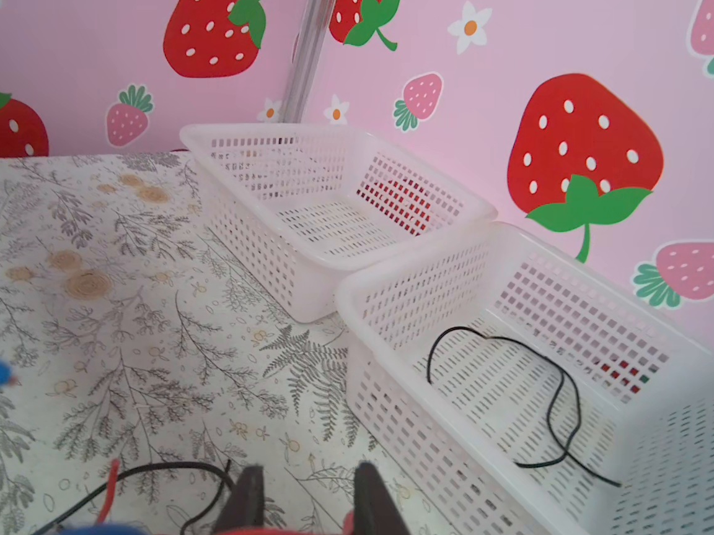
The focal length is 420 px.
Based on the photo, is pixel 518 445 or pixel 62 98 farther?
pixel 62 98

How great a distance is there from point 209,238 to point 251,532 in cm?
44.3

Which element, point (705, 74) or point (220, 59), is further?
point (220, 59)

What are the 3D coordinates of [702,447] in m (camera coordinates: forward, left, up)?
(0.360, -0.262, -0.128)

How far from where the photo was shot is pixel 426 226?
63.2cm

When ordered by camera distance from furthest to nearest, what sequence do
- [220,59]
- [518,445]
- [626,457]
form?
[220,59], [626,457], [518,445]

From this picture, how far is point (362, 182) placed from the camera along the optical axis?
27.02 inches

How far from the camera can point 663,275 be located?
53.8 centimetres

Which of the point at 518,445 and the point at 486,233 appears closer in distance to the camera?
the point at 518,445

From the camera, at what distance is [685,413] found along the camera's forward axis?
42.3cm

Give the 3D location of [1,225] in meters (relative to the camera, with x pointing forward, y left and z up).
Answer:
(0.369, 0.351, 0.039)

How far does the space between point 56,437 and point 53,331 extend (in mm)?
91

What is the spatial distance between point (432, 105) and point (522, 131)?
14.2 cm

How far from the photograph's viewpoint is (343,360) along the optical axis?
0.407m

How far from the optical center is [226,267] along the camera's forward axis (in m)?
0.448

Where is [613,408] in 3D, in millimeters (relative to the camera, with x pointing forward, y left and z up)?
(493, -273, -142)

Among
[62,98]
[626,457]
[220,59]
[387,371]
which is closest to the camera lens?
[387,371]

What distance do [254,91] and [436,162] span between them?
354mm

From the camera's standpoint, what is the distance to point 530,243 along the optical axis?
0.534 metres

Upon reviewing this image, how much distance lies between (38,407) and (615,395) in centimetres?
54.9

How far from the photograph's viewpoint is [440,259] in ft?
1.394

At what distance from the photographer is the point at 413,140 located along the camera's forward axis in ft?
2.289

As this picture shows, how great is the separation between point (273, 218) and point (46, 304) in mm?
203
